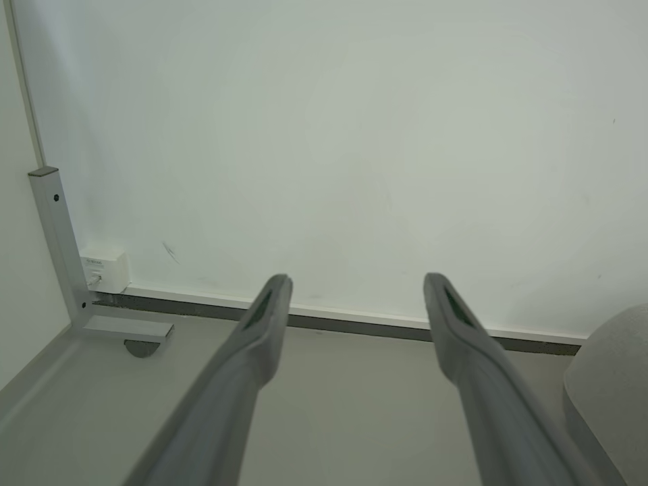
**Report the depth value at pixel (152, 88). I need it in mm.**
626 mm.

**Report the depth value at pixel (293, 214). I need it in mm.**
716 mm.

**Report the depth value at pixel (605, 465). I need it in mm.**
492 mm.

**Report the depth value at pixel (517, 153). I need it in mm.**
636 mm.

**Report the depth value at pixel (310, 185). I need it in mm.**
687 mm.

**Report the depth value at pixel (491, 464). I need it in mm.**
59 mm.

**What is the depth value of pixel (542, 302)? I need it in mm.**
787 mm.

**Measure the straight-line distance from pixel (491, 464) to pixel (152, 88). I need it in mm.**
737 mm.

